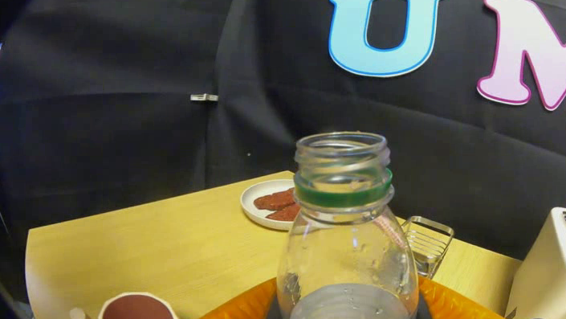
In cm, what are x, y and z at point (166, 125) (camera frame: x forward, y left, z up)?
(104.8, 50.9, 16.5)

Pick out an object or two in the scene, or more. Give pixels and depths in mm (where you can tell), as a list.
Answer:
- clear plastic bottle [347,259]
- clear ribbed glass cup [429,244]
- orange mat [467,311]: 72 mm
- wooden table [170,251]: 392 mm

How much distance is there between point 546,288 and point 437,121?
424 mm

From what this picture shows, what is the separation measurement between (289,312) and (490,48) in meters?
0.581

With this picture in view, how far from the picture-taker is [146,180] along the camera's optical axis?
1.063 meters

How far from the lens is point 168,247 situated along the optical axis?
1.314 ft

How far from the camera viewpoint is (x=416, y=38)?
46.3 cm

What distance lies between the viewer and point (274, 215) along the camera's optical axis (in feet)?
1.639

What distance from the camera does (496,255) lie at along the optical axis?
1.077 ft

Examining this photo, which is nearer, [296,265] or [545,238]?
[296,265]

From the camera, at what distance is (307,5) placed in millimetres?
676

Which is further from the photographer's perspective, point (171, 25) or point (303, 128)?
point (171, 25)

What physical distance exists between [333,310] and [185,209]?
0.523 meters

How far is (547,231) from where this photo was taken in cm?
19.4

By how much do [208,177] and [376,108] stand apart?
2.965ft

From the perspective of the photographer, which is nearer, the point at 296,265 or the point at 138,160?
the point at 296,265

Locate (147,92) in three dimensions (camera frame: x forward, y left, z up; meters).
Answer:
(0.954, 0.581, 0.314)

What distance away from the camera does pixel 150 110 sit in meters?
0.986
